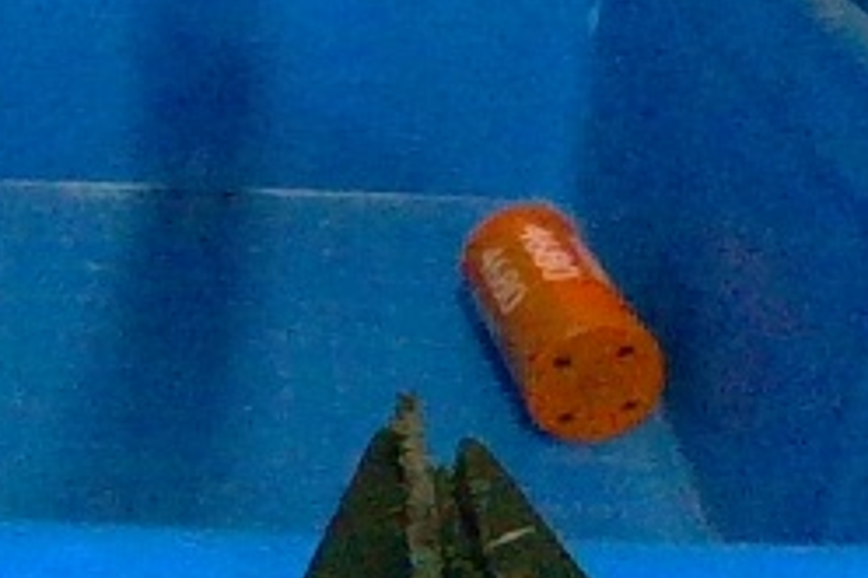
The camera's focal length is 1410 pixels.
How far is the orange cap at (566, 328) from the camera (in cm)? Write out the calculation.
Real size ≈ 8.4 cm
Endpoints: (508, 209), (620, 435)
Size in pixels = √((620 - 508)² + (435 - 209)²) = 252 px
Distance = focal length × real size / size in pixels = 1410 × 8.4 / 252 = 47.0 cm
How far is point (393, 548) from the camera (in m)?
0.083
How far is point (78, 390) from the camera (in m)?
0.474
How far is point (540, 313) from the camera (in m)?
0.440
